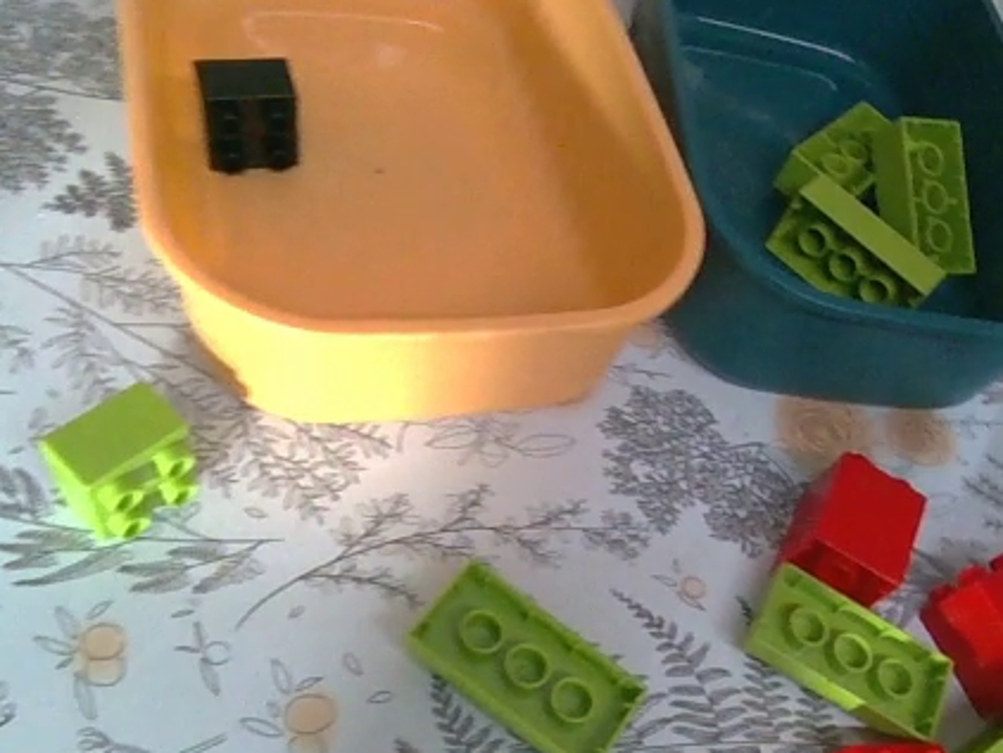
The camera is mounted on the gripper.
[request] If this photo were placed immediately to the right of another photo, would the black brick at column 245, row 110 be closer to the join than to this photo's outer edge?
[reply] yes
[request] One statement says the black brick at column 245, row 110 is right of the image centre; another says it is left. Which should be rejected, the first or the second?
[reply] the first
